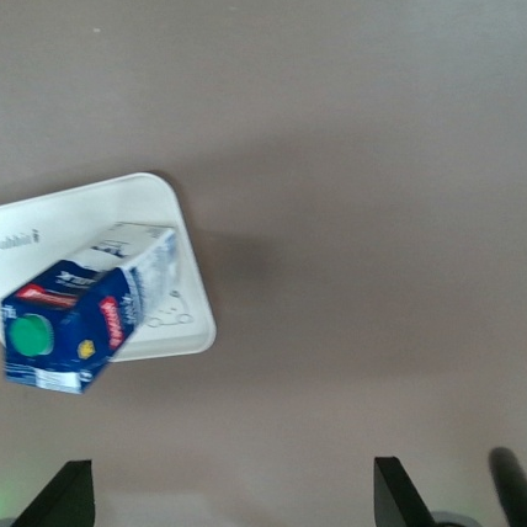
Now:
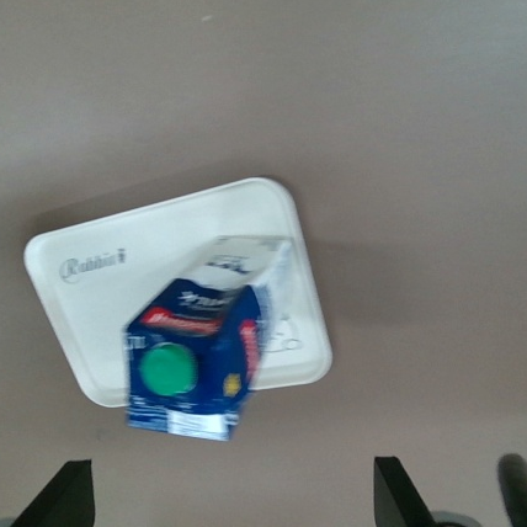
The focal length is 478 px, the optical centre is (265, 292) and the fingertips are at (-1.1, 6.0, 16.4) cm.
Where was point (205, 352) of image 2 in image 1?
[59, 322]
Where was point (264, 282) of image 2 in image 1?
[134, 265]
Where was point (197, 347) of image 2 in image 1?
[53, 318]
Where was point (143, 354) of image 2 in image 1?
[12, 322]
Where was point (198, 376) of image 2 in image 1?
[54, 341]
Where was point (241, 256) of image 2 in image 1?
[123, 242]
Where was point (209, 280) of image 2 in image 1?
[89, 261]
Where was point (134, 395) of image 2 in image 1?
[7, 355]
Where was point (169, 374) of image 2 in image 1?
[31, 339]
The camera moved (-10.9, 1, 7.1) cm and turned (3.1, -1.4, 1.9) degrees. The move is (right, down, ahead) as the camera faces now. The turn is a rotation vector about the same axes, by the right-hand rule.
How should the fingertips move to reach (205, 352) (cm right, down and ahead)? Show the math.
Same point in image 1: (59, 322)
Lens distortion: small
Corrected for the turn = (59, 322) rotated by (-3.1, 1.4, -1.9) degrees = (73, 354)
Parallax in x = 73 - 205 = -132 px
Pixels from centre = 73 - 265 = -192 px
Depth = (focal length * move right - pixels from centre * move ahead) / parallax = (478 * (-10.9) - (-192) * 7.1) / (-132) = (-5210.2 - (-1363.2)) / (-132) = -3847 / (-132) = 29.1 cm
Right of the camera = (x - centre x) * depth / focal length = (205 - 265) * 29.1 / 478 = -3.7 cm
Down from the camera = (y - centre y) * depth / focal length = (352 - 292) * 29.1 / 478 = 3.7 cm
From the fingertips = (right, down, depth) - fingertips = (-3.7, 3.7, 29.1) - (-1.1, 6.0, 16.4) = (-2.6, -2.3, 12.7) cm
Between the fingers? no
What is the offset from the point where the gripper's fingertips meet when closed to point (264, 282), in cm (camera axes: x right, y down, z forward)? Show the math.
Same point in image 1: (134, 265)
Lens distortion: small
Corrected for the turn = (134, 265) rotated by (-3.1, 1.4, -1.9) degrees = (146, 295)
Parallax in x = 146 - 264 = -118 px
Pixels from centre = 146 - 265 = -119 px
Depth = (focal length * move right - pixels from centre * move ahead) / parallax = (478 * (-10.9) - (-119) * 7.1) / (-118) = (-5210.2 - (-844.9)) / (-118) = -4365.3 / (-118) = 37.0 cm
Right of the camera = (x - centre x) * depth / focal length = (264 - 265) * 37.0 / 478 = -0.1 cm
Down from the camera = (y - centre y) * depth / focal length = (282 - 292) * 37.0 / 478 = -0.8 cm
From the fingertips = (right, down, depth) - fingertips = (-0.1, -0.8, 37.0) - (-1.1, 6.0, 16.4) = (1.0, -6.8, 20.6) cm
Between the fingers? no
